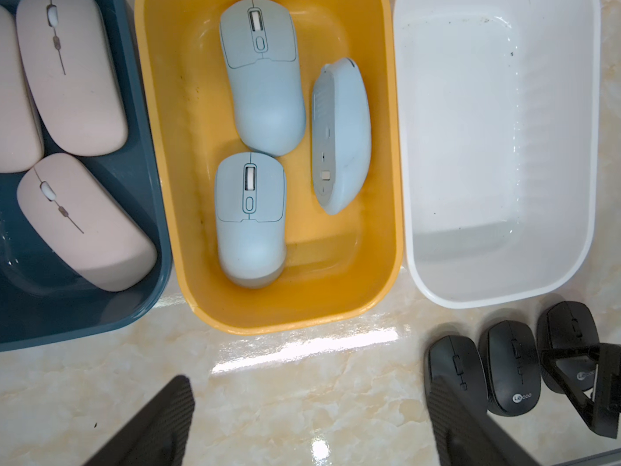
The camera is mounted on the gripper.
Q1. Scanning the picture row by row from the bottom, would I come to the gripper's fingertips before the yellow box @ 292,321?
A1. yes

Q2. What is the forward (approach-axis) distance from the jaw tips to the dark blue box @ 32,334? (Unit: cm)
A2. approx. 8.2 centimeters

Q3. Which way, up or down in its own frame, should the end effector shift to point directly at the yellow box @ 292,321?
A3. down

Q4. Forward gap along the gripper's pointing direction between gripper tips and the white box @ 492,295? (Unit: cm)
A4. approx. 12.8 centimeters

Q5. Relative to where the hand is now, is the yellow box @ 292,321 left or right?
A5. left

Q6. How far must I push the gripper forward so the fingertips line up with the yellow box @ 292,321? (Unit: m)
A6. approx. 0.102 meters

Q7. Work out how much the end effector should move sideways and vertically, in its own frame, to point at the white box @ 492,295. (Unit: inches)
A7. right by 5.7 inches, down by 2.6 inches

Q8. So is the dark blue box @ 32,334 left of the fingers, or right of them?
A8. left

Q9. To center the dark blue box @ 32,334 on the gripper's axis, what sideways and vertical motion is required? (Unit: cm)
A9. left by 18.6 centimeters, down by 5.9 centimeters

